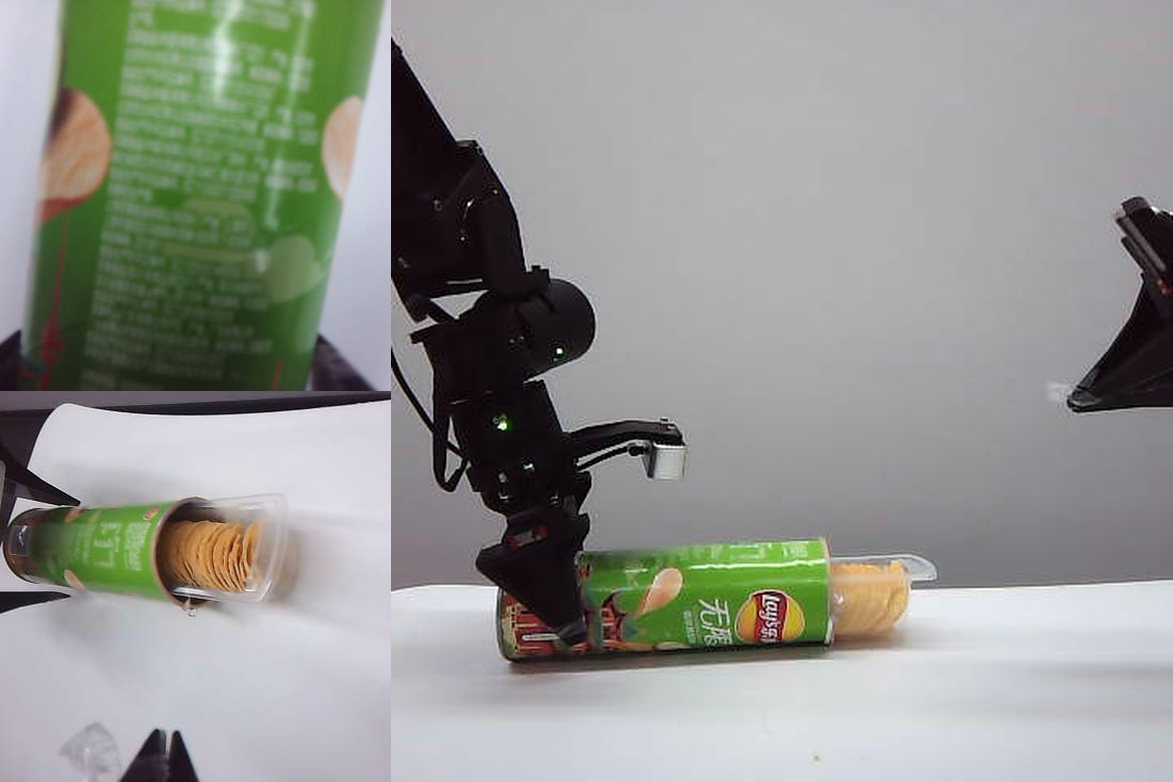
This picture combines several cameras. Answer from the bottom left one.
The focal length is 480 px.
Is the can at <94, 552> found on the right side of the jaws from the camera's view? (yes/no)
no

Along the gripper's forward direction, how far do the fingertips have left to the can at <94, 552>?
about 21.6 cm

